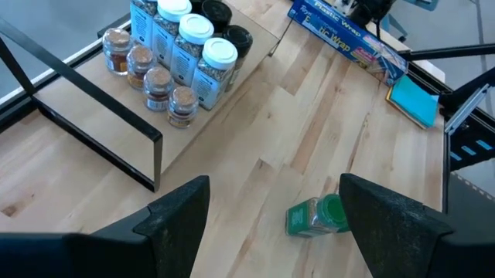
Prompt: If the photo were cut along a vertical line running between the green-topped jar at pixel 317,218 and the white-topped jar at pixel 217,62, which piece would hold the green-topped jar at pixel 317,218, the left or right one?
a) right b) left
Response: a

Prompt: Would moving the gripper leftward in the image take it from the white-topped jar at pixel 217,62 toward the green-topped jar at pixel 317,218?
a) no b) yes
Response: a

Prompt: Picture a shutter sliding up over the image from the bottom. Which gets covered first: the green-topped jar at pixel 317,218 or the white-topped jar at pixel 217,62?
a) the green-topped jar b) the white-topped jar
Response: a

